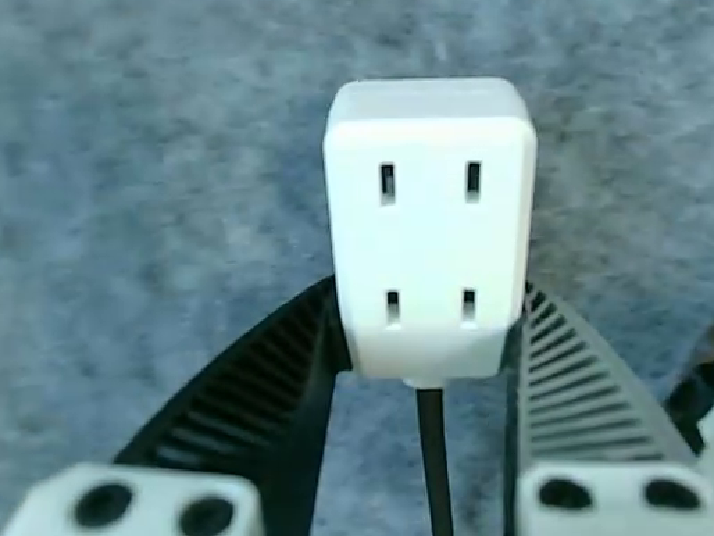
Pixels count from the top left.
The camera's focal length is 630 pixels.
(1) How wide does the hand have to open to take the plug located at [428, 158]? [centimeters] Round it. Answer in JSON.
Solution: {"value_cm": 3}
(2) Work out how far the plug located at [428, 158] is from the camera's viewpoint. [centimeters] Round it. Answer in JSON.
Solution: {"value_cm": 10}
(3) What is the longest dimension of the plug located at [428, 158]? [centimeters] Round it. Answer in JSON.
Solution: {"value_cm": 6}
